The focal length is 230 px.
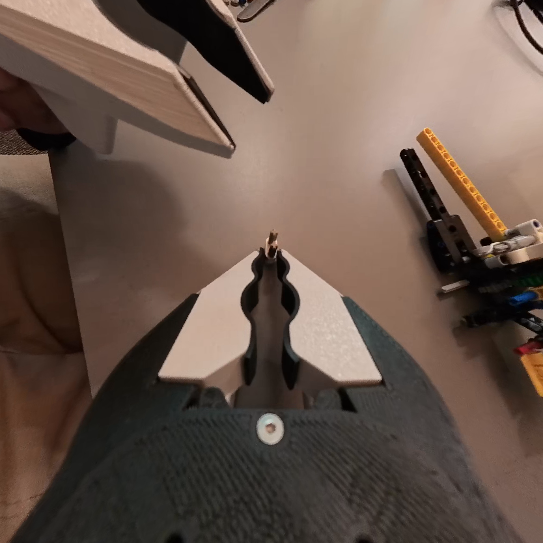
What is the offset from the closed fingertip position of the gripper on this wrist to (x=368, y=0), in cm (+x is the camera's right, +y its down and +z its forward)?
(10.9, -29.1, 10.4)

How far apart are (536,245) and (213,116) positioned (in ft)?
0.629

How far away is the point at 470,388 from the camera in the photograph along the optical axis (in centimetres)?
15.4

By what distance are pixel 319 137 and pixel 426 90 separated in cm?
14.1

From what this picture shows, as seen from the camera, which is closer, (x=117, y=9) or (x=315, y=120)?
(x=117, y=9)

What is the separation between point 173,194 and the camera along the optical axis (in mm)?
159

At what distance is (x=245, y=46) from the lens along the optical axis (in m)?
0.081

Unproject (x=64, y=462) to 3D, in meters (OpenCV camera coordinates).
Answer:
(-0.044, 0.040, 0.048)

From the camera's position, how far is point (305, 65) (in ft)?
0.700

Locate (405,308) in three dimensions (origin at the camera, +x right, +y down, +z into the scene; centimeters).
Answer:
(9.6, 2.6, 16.3)

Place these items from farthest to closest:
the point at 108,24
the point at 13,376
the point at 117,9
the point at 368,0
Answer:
the point at 368,0
the point at 13,376
the point at 117,9
the point at 108,24

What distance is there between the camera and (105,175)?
0.508 feet

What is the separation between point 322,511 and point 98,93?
110mm

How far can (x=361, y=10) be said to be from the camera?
0.820 ft

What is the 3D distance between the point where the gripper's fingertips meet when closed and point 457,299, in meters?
0.146

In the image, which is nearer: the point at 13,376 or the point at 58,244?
the point at 13,376

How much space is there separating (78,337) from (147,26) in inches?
8.03

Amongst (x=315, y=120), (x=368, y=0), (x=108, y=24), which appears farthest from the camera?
(x=368, y=0)

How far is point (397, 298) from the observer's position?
164 mm

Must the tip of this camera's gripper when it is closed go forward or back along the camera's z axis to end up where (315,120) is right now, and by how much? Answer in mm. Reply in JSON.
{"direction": "forward", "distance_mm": 45}

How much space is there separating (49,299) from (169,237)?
11.9 cm

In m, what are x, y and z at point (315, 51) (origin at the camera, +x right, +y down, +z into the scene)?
(0.043, -0.214, 0.221)

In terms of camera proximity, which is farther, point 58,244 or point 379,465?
point 58,244

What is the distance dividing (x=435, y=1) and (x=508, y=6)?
4.68 inches

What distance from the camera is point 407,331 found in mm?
159

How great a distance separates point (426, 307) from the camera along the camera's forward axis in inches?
6.53

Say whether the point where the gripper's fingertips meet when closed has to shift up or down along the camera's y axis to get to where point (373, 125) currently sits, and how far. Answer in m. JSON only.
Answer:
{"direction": "up", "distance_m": 0.118}
